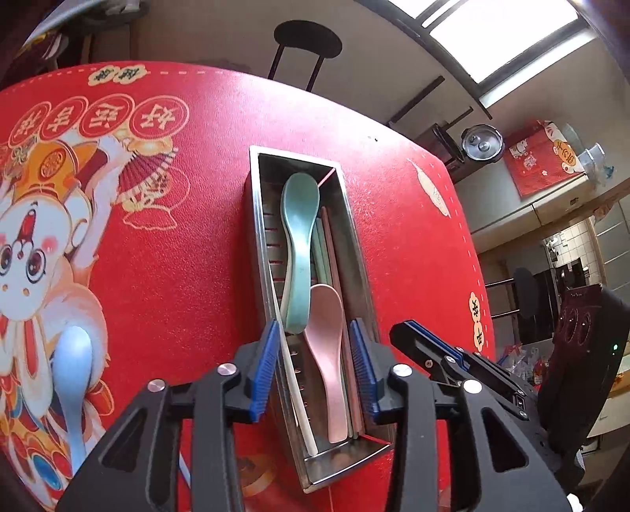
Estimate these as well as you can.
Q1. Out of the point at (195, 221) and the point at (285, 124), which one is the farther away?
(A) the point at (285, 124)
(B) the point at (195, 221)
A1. A

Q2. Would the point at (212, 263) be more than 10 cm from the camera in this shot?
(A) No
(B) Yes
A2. B

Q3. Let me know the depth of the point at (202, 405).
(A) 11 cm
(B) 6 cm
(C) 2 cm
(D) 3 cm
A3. B

